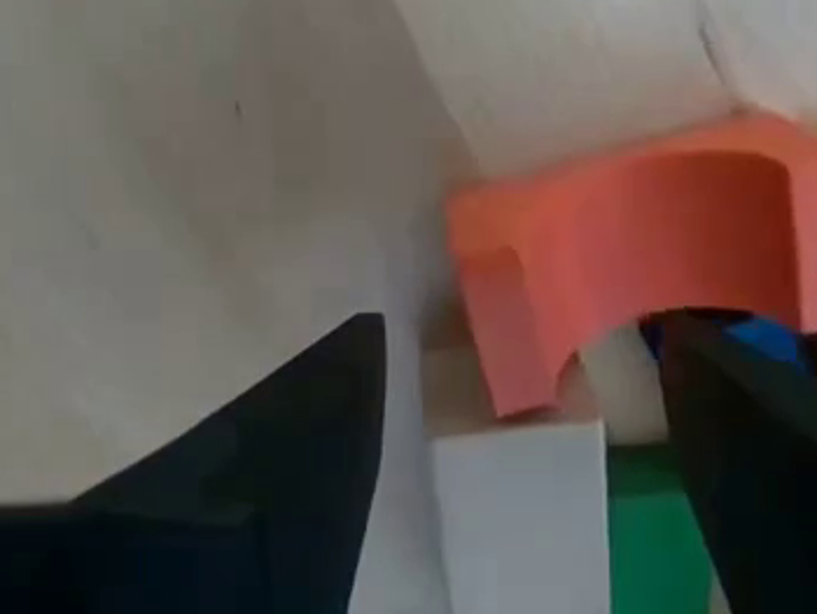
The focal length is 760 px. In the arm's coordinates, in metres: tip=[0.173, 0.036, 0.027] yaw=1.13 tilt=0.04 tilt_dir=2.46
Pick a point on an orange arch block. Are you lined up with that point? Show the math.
Orange arch block: at (650, 246)
Where the gripper would land: (525, 316)
Offset right in the picture ≈ 0.022 m
Offset up in the picture ≈ 0.007 m
Picture right, in the arm's axes = (cos(yaw), sin(yaw)) = (cos(1.13), sin(1.13)) = (0.427, 0.904)
Picture up, in the arm's axes = (-sin(yaw), cos(yaw)) = (-0.904, 0.427)
Move = offset right · picture right + offset up · picture up = 0.022 · (0.427, 0.904) + 0.007 · (-0.904, 0.427) = (0.003, 0.023) m
New position = tip + move = (0.173, 0.036) + (0.003, 0.023) = (0.176, 0.059) m
Distance to move = √(0.003² + 0.023²) = 0.023 m
Lined up (within 0.02 m)? 0.023 ≥ 0.02, so no
